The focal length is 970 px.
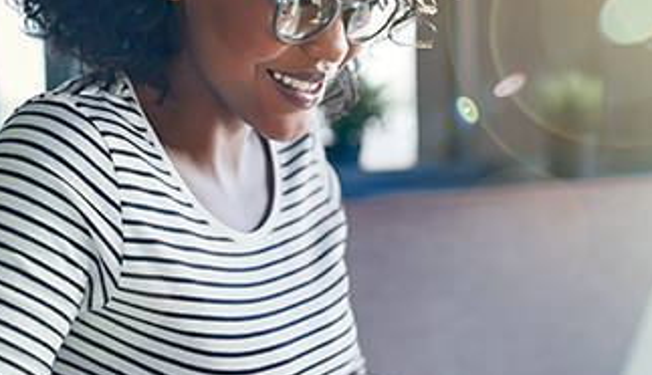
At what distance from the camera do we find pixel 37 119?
0.93 metres

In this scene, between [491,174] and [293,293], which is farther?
[491,174]

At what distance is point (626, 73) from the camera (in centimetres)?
292

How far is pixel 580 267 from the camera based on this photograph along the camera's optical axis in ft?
6.79

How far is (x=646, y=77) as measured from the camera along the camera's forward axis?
293 cm

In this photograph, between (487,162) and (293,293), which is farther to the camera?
(487,162)

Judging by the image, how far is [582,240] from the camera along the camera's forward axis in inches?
81.9

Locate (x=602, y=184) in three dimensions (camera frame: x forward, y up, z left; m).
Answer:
(2.19, 0.01, -0.62)

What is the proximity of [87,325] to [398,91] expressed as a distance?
1.69 m

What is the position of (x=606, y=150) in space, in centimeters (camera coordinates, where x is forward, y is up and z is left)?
(289, 11, -83)

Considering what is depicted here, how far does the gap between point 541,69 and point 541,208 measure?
2.97 feet

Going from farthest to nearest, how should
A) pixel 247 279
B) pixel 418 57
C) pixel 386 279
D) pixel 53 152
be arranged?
pixel 418 57 > pixel 386 279 > pixel 247 279 > pixel 53 152

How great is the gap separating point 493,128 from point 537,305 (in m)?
0.94

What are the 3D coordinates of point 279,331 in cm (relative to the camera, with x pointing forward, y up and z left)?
(109, -16, 5)

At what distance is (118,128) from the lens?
0.99 meters

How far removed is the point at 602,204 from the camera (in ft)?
7.03

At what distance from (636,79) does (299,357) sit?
212 cm

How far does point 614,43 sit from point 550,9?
0.22 meters

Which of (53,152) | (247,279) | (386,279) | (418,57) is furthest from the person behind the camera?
(418,57)

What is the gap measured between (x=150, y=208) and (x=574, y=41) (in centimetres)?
216

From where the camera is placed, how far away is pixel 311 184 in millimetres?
1301

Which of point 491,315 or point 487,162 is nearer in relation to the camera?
point 491,315

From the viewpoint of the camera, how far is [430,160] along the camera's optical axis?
279cm
